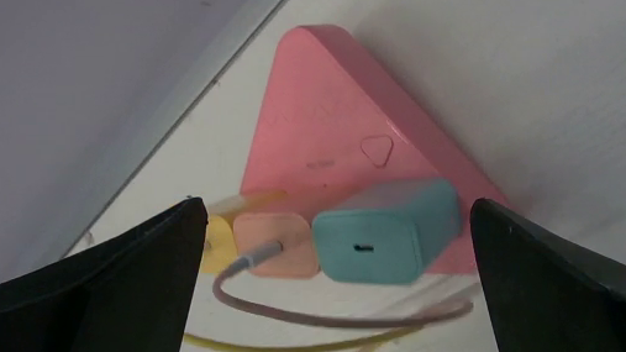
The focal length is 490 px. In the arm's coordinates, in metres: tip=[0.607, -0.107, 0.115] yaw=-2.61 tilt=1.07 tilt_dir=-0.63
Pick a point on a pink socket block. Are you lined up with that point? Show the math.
Pink socket block: pixel (338, 125)
Going straight down, the gripper lands at: (373, 207)
Gap right in the picture ~ -0.031 m
Gap up in the picture ~ 0.032 m
Picture right, in the arm's axes = (cos(yaw), sin(yaw)) = (cos(-2.61), sin(-2.61)) = (-0.862, -0.507)
Picture up, in the arm's axes = (-sin(yaw), cos(yaw)) = (0.507, -0.862)
Move = gap right * picture right + gap up * picture up = -0.031 * (-0.862, -0.507) + 0.032 * (0.507, -0.862) = (0.043, -0.012) m
Goal = tip + move = (0.607, -0.107) + (0.043, -0.012) = (0.650, -0.119) m
Length of the move = sqrt(0.043**2 + (-0.012)**2) = 0.045 m
Lined up (within 0.02 m)? 0.045 >= 0.02, so no
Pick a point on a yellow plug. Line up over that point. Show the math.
Yellow plug: pixel (221, 250)
Going straight down, the gripper lands at: (373, 207)
Gap right in the picture ~ -0.078 m
Gap up in the picture ~ -0.022 m
Picture right, in the arm's axes = (cos(yaw), sin(yaw)) = (cos(-2.61), sin(-2.61)) = (-0.862, -0.507)
Picture up, in the arm's axes = (-sin(yaw), cos(yaw)) = (0.507, -0.862)
Move = gap right * picture right + gap up * picture up = -0.078 * (-0.862, -0.507) + (-0.022) * (0.507, -0.862) = (0.056, 0.059) m
Goal = tip + move = (0.607, -0.107) + (0.056, 0.059) = (0.663, -0.048) m
Length of the move = sqrt(0.056**2 + 0.059**2) = 0.081 m
Lined up before moving (within 0.02 m)? 0.081 >= 0.02, so no
